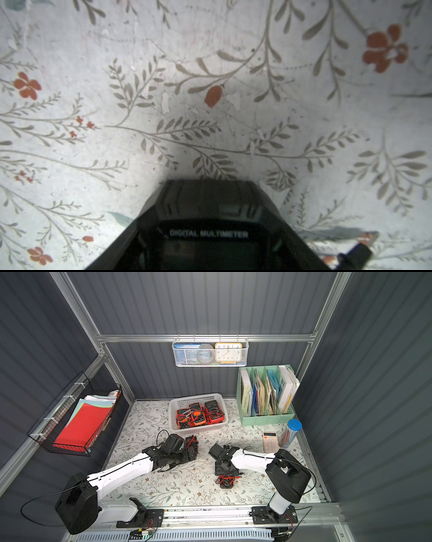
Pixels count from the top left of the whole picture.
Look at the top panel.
the point at (235, 157) depth value (meters):
0.091
the point at (235, 157) to the point at (49, 56) dist (meters):
0.116
line length the point at (320, 77) to the point at (137, 36) (meters):
0.096
distance camera to the point at (137, 36) (meters):
0.078
distance from the point at (259, 138) to the point at (103, 178) (meters):
0.103
depth excess of the point at (103, 178) over the point at (320, 77) (meters):
0.022
the point at (181, 101) z-depth (meters):
0.085
the point at (259, 138) camera depth (meters):
0.088
